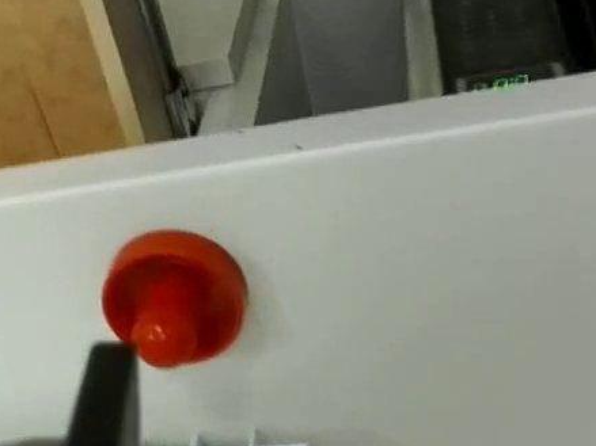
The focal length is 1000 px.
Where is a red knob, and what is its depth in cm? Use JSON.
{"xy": [177, 282], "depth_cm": 50.7}
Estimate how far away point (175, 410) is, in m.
0.587
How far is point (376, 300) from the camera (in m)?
0.524
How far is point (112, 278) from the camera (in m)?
0.515
